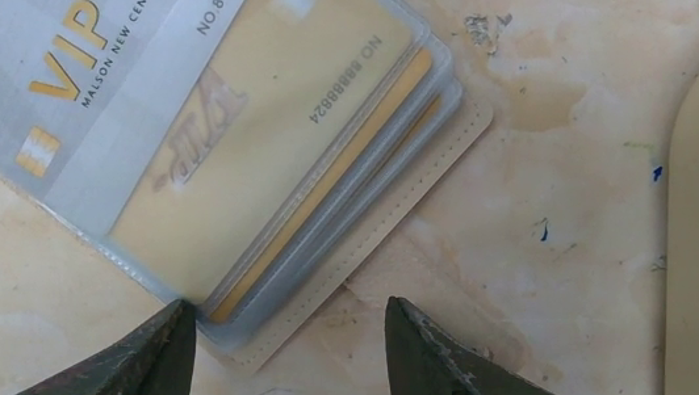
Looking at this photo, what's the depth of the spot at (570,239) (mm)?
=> about 164 mm
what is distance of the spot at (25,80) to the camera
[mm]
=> about 137 mm
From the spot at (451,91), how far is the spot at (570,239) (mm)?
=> about 57 mm
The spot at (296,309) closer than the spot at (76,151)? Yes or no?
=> no
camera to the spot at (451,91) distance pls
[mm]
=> about 144 mm
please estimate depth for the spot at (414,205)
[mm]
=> about 159 mm
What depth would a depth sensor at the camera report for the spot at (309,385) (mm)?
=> about 165 mm
